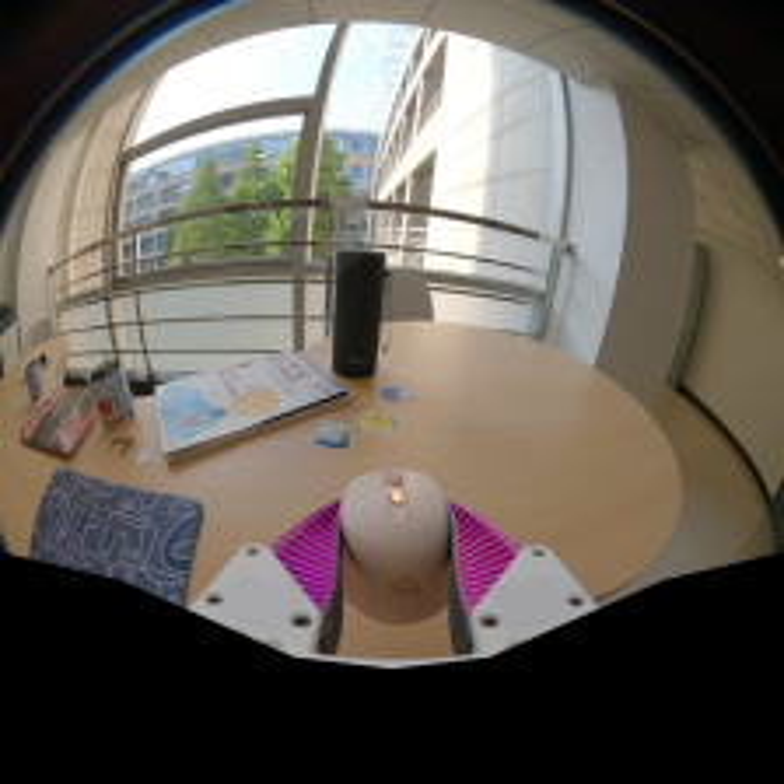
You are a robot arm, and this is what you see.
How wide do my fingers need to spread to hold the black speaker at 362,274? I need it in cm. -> around 6.8 cm
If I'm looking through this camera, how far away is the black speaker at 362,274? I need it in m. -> around 0.448 m
